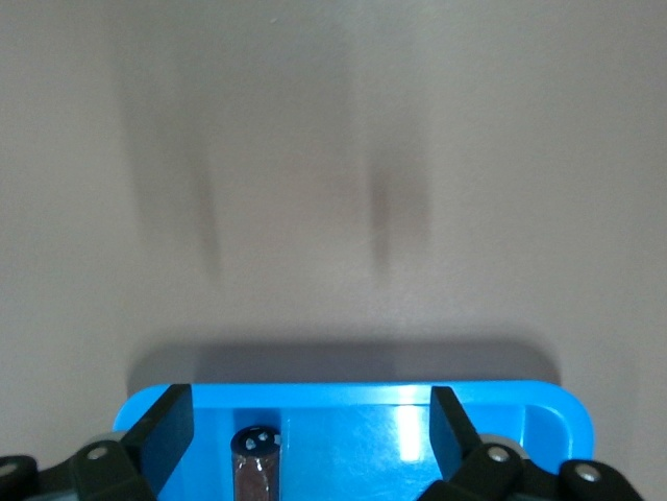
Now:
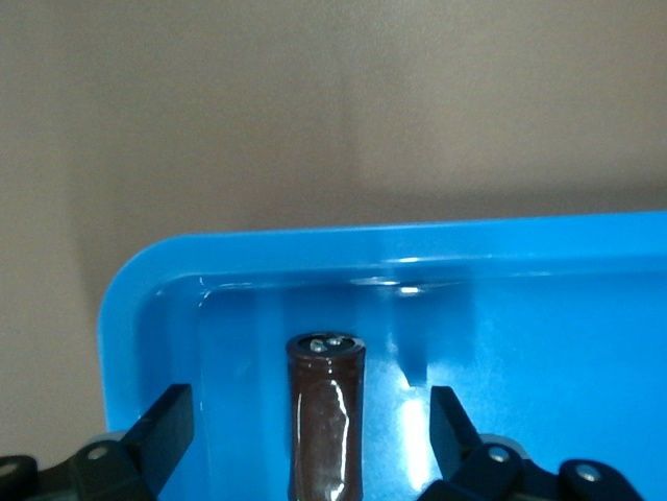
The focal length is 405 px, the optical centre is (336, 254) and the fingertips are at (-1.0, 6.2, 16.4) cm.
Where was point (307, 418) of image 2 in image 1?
[242, 490]
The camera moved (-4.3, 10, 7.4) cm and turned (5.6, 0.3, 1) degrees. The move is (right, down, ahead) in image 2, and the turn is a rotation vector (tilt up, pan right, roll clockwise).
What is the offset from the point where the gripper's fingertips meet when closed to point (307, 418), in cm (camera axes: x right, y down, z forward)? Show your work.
In image 1: (242, 490)
Lens distortion: small
Corrected for the turn = (242, 490) rotated by (-5.6, -0.3, -1) degrees = (238, 549)
Shift in y = 549 - 418 = 131 px
Pixels from centre = 549 - 254 = 295 px
Depth = (focal length × move down - pixels from centre × move ahead) / shift = (405 × 10 - 295 × 7.4) / 131 = (4050 - 2183) / 131 = 1867 / 131 = 14.3 cm
Right of the camera = (x - centre x) × depth / focal length = (307 - 336) × 14.3 / 405 = -1.0 cm
Down from the camera = (y - centre y) × depth / focal length = (418 - 254) × 14.3 / 405 = 5.8 cm
Offset = (right, down, depth) - fingertips = (-1.0, 5.8, 14.3) - (-1.0, 6.2, 16.4) = (0.0, -0.4, -2.1) cm
Would the fingertips close on that exact spot? yes
